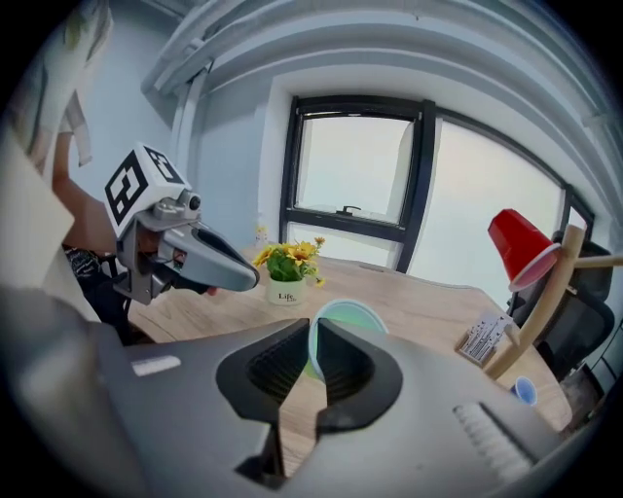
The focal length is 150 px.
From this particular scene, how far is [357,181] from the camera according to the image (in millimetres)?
954

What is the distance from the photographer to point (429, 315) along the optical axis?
0.392 meters

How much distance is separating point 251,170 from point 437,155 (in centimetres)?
119.3

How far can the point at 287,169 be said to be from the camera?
997 millimetres

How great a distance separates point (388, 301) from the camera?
1.533 ft

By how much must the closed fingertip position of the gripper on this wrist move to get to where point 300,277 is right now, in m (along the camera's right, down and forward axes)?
(-0.030, 0.030, 0.295)

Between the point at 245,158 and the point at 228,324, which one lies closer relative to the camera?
the point at 228,324

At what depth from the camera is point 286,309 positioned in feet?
1.302

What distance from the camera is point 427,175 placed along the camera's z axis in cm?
68.9

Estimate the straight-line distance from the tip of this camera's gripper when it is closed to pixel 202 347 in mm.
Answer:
72

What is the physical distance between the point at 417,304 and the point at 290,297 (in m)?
0.446

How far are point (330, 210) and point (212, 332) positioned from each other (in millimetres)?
1004

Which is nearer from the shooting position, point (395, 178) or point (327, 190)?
point (395, 178)

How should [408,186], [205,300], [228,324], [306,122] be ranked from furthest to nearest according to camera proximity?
[306,122], [408,186], [205,300], [228,324]

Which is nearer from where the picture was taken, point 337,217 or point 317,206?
point 337,217

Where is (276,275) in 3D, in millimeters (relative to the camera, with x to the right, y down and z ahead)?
(-102, 78, 399)

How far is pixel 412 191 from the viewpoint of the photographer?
2.551 ft

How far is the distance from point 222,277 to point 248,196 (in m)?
0.874

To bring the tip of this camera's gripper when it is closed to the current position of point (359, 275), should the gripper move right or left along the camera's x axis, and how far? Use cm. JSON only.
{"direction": "right", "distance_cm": 21.1}

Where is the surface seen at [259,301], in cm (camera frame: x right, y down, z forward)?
(-16.3, 16.0, 41.4)

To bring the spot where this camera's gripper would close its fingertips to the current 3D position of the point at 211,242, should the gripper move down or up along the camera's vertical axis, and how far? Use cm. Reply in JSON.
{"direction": "up", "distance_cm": 6.0}

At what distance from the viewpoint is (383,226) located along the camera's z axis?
0.912 meters

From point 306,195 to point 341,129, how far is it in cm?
54.9

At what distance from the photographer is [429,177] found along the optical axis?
0.688 meters

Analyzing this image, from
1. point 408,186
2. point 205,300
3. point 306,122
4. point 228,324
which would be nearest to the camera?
point 228,324

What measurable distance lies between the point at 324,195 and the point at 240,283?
1.036 meters

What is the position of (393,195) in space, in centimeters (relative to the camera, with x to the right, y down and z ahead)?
(54.2, -35.2, 89.4)
